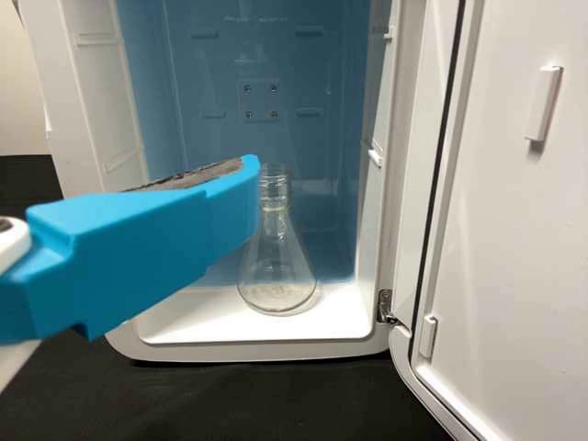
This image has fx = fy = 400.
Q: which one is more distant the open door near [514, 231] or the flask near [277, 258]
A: Seen from the camera, of the open door near [514, 231] and the flask near [277, 258] the further one is the flask.
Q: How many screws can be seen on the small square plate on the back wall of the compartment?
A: Four screws
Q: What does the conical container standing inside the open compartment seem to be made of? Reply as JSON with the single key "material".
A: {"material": "glass"}
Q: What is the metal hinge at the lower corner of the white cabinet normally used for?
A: It joins the door to the cabinet so that the door can swing open and closed.
